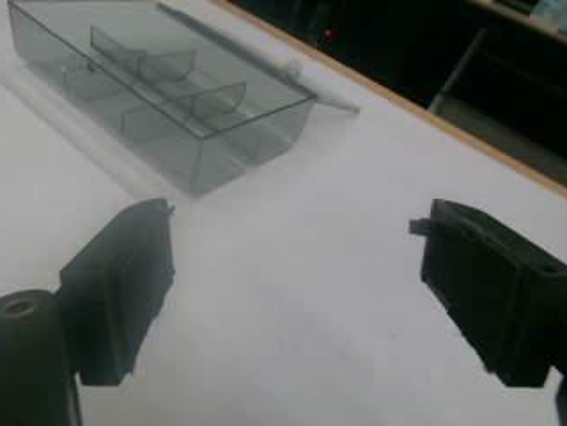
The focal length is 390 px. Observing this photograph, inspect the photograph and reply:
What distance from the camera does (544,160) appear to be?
1.617 m

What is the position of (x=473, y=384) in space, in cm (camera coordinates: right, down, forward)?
(9.5, 8.5, 19.6)

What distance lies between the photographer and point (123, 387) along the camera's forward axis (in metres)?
0.140

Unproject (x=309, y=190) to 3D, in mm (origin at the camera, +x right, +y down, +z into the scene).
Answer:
(18, -16, 273)

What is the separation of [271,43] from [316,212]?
31.1 cm

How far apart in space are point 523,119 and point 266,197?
5.628 ft

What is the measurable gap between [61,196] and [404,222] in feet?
0.727

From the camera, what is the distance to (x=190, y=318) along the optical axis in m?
0.170

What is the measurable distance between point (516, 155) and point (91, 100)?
5.956ft

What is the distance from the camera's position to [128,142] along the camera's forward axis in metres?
0.240

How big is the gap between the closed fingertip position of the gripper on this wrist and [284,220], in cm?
12.7

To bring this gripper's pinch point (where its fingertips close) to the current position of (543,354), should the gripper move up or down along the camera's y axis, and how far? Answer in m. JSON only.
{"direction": "down", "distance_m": 0.019}

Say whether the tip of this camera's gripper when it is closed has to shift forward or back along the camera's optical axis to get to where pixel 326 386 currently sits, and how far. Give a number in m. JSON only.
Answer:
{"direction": "forward", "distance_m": 0.056}

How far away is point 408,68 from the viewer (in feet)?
5.657

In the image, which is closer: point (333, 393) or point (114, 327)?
point (114, 327)

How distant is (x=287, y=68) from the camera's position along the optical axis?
0.429 m

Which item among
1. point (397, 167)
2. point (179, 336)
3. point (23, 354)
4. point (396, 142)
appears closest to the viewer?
point (23, 354)

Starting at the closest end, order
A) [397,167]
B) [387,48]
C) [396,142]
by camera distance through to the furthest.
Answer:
[397,167]
[396,142]
[387,48]

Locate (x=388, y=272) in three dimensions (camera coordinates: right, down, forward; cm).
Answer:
(6.4, 3.6, 23.6)

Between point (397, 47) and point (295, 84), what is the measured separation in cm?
162.4

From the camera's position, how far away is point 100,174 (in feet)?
0.713

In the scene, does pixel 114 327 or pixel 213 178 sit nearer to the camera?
pixel 114 327

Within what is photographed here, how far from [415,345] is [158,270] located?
6.29 inches

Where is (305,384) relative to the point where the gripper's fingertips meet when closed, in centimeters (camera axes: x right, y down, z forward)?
(0.5, 6.7, 5.3)

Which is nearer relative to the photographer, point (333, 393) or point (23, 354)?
point (23, 354)

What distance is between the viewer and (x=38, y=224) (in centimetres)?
17.9

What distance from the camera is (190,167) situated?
215 millimetres
